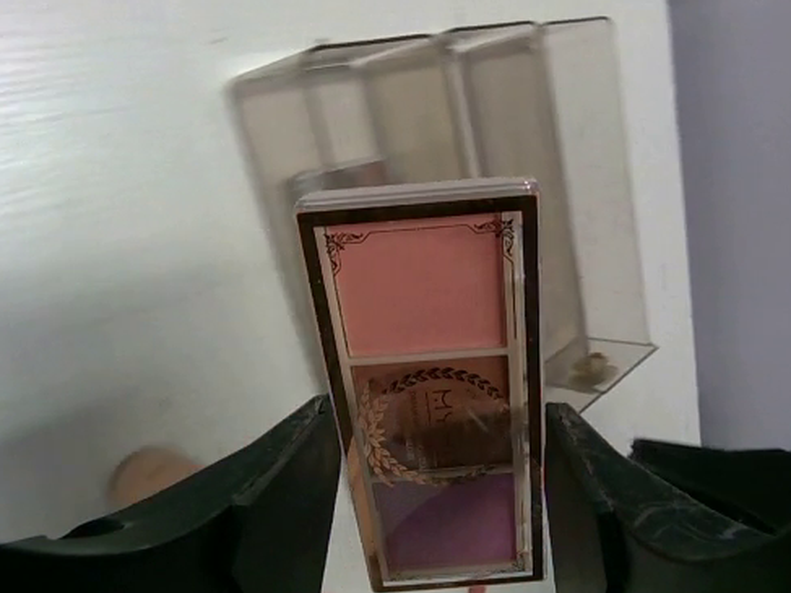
Width of the palette please. Tell me briefly.
Answer: Side to side, the width of the palette is about 4.6 cm.
